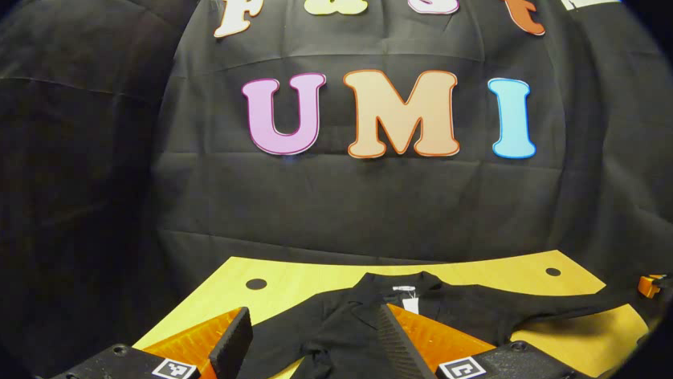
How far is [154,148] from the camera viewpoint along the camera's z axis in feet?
2.637

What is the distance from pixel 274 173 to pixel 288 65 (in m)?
0.419

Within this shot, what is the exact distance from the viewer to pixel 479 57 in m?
0.609

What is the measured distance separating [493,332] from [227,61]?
1224 millimetres

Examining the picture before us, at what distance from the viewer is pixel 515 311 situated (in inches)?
15.06

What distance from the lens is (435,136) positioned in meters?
0.693

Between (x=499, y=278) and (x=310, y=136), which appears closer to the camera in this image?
(x=499, y=278)

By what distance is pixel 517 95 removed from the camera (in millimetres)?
580

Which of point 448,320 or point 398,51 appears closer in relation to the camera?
point 448,320

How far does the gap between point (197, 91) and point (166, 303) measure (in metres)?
1.038

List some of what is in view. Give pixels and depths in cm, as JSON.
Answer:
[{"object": "yellow wooden table", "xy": [302, 282], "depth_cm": 57.4}]

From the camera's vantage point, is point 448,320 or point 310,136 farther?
point 310,136

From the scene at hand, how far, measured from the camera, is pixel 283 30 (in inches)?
28.77

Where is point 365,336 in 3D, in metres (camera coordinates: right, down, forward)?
(0.053, 0.281, 0.365)

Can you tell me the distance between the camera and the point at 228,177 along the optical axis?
2.813ft

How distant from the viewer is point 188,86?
2.802 feet

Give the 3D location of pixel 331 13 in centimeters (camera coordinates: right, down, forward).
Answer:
(-0.4, -68.5, 67.6)

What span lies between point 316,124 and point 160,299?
1.001 metres
